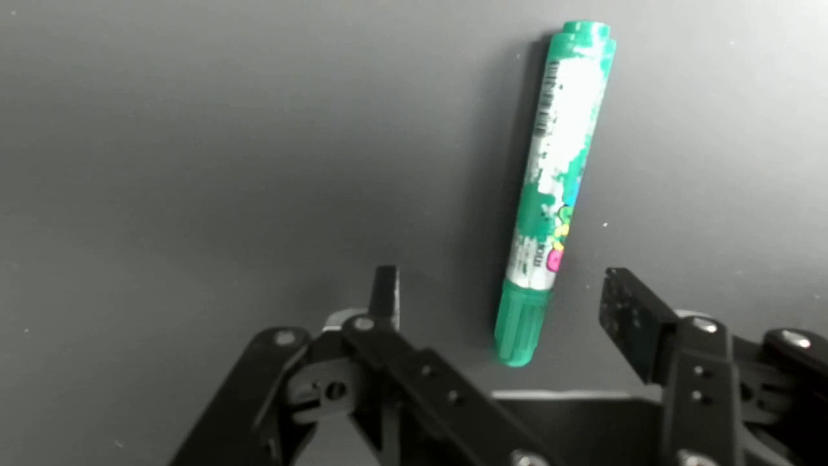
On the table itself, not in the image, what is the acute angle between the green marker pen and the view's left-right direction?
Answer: approximately 82°
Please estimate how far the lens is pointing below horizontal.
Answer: approximately 73°
